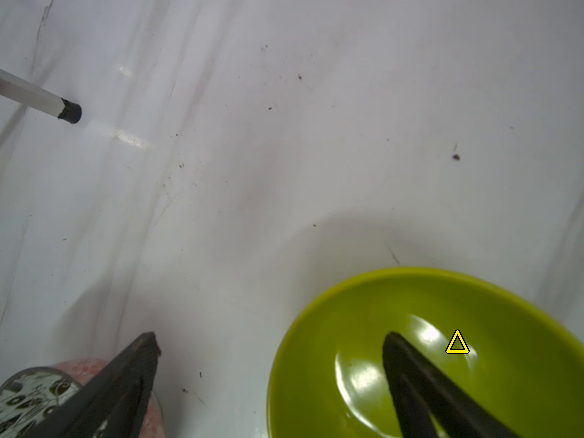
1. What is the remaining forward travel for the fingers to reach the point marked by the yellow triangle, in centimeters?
1.9 centimetres
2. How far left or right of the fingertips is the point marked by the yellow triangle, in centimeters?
9.7 centimetres right
